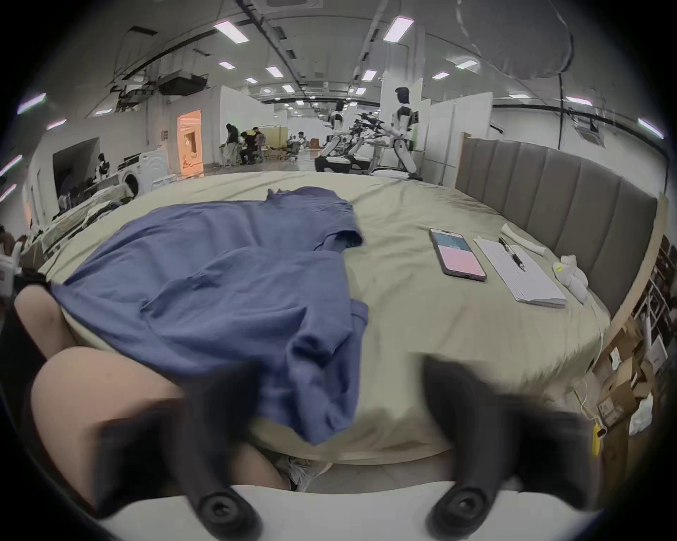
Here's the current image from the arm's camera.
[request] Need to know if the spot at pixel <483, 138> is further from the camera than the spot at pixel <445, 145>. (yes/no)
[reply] No
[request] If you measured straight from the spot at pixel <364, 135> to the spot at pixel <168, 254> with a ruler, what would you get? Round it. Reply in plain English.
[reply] Somewhere around 5.3 m.
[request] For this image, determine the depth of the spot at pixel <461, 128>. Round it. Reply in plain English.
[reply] The camera is 2.2 m from the spot at pixel <461, 128>.
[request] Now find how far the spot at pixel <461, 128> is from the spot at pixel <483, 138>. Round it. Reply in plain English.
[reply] Around 2.4 m, point to point.
